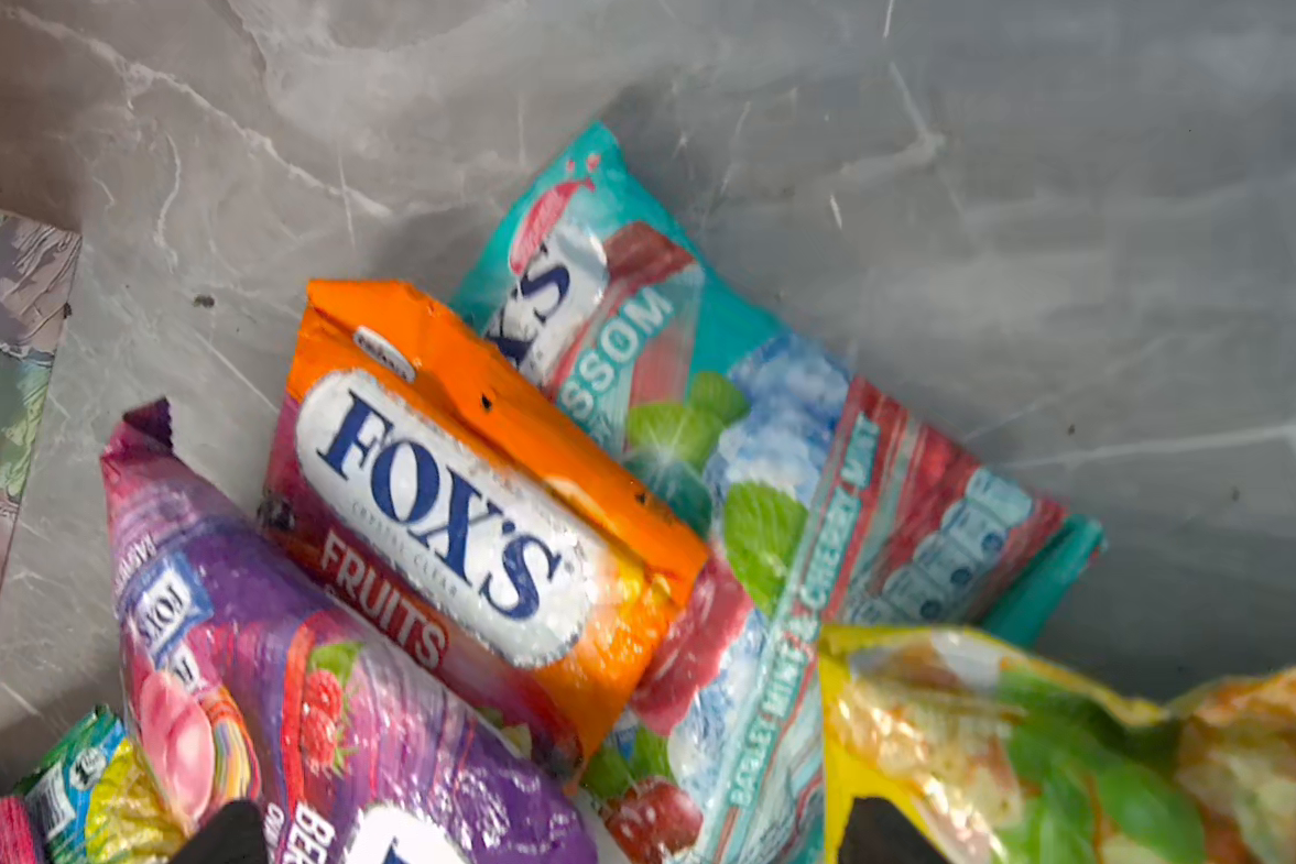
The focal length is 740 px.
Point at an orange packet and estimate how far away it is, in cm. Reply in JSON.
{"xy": [456, 510], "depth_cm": 18.1}
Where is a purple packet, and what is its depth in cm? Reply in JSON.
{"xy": [434, 863], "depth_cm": 16.2}
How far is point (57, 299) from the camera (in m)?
0.311
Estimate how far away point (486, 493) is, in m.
0.178
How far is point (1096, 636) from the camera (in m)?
0.165
